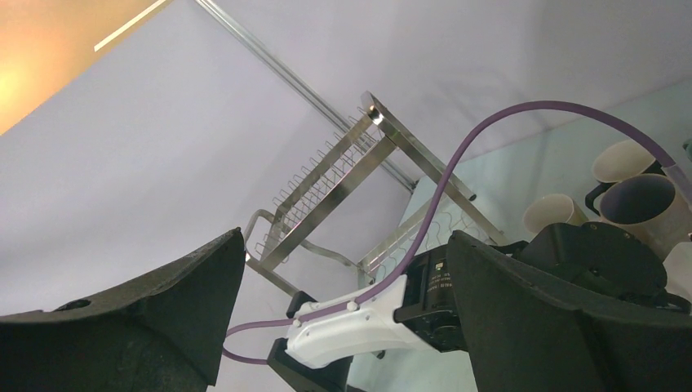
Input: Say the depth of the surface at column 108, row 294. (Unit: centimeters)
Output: 8.3 centimeters
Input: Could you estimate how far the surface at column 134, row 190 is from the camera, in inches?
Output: 33.3 inches
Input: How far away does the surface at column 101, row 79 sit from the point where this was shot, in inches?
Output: 33.8 inches
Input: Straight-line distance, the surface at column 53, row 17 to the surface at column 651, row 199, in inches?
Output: 49.4 inches
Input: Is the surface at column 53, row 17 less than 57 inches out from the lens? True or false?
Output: True
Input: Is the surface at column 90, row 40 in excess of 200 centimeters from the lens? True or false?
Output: False
